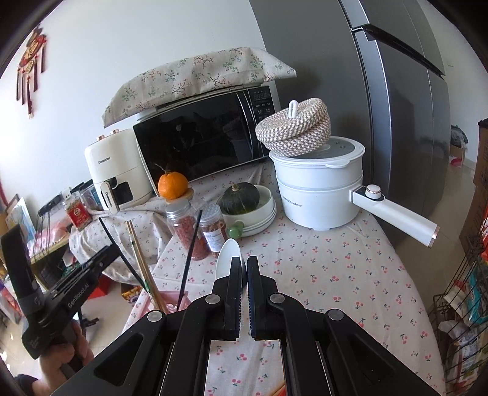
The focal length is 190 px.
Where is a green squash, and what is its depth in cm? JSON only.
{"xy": [241, 198], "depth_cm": 45.4}
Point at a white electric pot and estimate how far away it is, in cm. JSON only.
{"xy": [322, 191], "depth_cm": 35.7}
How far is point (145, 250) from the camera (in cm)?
63.5
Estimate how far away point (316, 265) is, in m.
0.35
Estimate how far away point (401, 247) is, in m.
0.60
